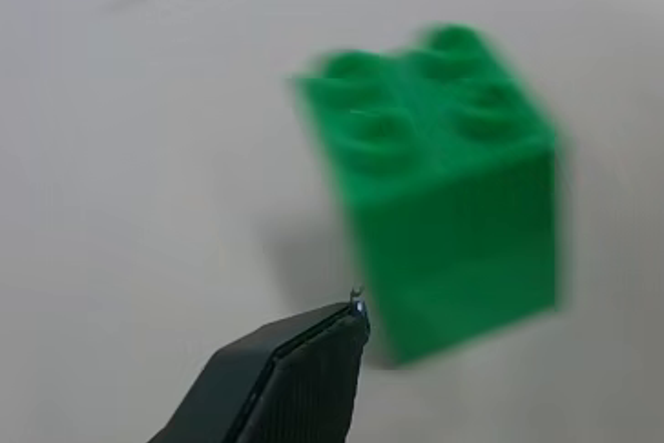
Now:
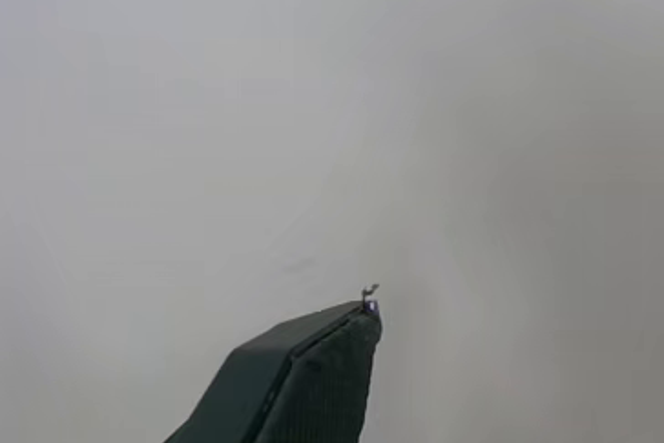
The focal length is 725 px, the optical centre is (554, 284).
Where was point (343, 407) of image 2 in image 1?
on the gripper
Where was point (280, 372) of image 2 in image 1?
on the gripper
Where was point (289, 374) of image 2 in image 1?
on the gripper
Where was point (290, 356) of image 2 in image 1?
on the gripper
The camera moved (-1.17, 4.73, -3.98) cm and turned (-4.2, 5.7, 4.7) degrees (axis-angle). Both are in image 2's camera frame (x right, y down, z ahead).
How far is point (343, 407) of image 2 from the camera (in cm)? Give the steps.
Match in image 1: it moves with the camera, so can't triangulate
Depth by eye ≈ 8.7 cm
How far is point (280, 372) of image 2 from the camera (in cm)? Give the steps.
Match in image 1: it moves with the camera, so can't triangulate
Depth by eye ≈ 7.1 cm
